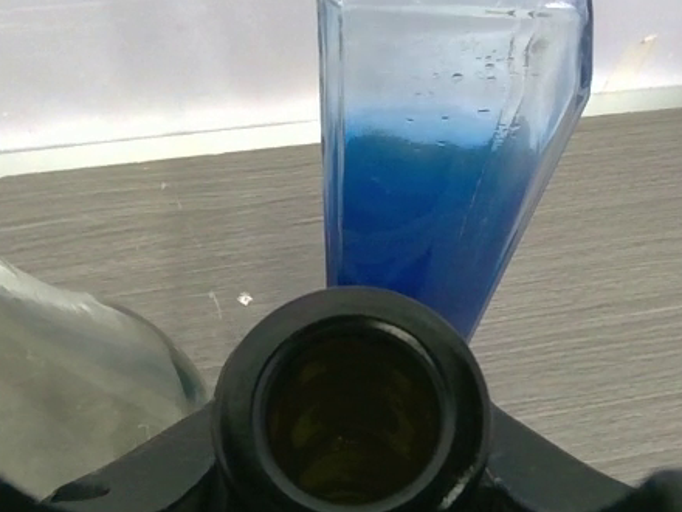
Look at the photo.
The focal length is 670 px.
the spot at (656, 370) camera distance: 15 inches
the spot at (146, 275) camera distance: 16 inches
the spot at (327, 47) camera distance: 5 inches
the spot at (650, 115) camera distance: 18 inches
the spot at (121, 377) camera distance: 7 inches
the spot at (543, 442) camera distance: 4 inches
